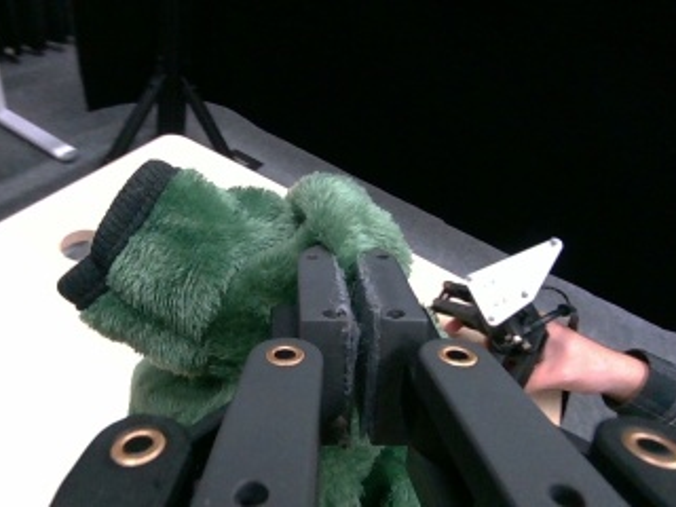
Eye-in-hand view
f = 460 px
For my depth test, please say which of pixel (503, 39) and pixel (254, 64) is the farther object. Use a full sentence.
Seen from the camera, of pixel (503, 39) and pixel (254, 64) the further one is pixel (254, 64).
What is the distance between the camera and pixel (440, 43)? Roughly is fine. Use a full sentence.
The scene depth at pixel (440, 43) is 112 centimetres.
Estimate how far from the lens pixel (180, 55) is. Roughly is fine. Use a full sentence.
From the viewpoint of this photo, pixel (180, 55) is 152 centimetres away.
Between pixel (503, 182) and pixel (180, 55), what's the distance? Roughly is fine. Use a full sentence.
Going straight from pixel (503, 182) to pixel (180, 55) covers 112 centimetres.
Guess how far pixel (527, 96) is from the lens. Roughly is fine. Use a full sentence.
The camera sees pixel (527, 96) at a depth of 108 centimetres.
